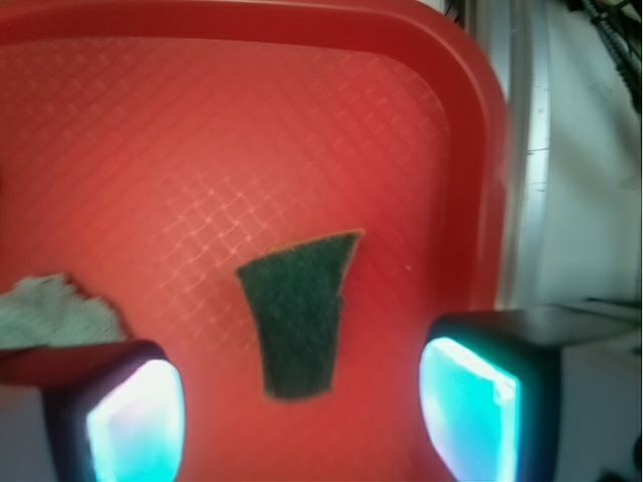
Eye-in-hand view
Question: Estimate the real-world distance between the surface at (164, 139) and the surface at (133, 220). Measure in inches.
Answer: around 1.4 inches

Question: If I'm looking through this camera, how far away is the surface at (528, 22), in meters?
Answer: around 0.133 meters

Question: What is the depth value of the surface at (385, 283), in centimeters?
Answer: around 13.7 centimeters

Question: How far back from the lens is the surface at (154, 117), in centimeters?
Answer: around 13.6 centimeters

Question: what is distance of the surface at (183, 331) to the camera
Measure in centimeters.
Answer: around 13.7 centimeters

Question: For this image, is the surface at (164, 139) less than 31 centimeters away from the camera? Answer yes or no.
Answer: yes

